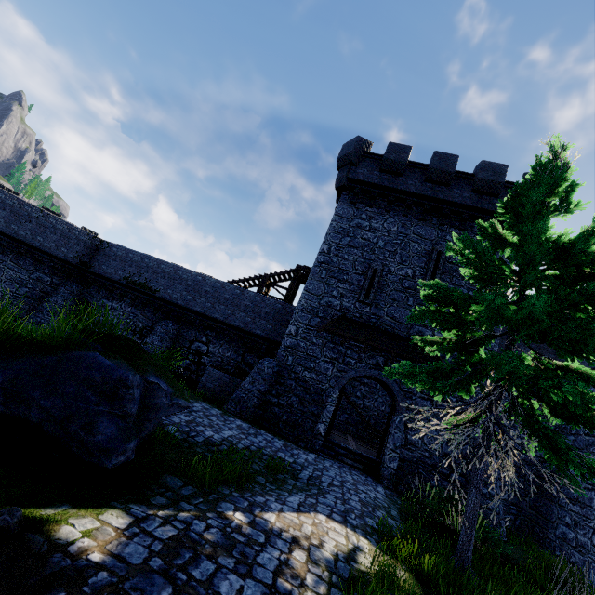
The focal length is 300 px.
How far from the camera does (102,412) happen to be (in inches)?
171

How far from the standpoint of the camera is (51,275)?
21312mm

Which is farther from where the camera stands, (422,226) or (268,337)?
(268,337)

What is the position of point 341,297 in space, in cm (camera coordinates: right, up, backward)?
(233, 2, -1569)

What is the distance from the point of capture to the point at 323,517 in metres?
6.15

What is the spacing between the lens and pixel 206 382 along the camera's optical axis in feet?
53.6

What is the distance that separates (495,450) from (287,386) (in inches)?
439

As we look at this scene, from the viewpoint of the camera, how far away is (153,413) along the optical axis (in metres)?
5.44

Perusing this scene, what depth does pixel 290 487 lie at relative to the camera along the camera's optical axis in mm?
7734

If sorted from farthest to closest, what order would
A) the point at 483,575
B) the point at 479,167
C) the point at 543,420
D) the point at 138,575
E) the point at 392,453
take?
the point at 479,167 → the point at 392,453 → the point at 483,575 → the point at 543,420 → the point at 138,575

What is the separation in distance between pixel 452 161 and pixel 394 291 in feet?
26.2

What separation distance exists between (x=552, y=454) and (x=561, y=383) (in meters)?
2.32

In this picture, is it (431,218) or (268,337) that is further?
(268,337)

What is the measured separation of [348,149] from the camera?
17797 mm

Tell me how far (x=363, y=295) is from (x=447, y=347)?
7.98 metres

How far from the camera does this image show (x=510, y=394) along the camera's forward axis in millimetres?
6277

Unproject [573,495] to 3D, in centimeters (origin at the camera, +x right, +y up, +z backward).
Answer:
(1170, -842, -1262)

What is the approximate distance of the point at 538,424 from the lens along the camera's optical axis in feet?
19.1

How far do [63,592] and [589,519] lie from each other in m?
17.3

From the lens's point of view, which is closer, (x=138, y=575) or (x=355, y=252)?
(x=138, y=575)

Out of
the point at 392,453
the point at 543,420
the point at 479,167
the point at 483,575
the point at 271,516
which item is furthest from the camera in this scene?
the point at 479,167

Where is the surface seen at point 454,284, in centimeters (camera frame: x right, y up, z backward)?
(798, 64, -1516)

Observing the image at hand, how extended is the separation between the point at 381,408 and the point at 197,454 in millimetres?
16733
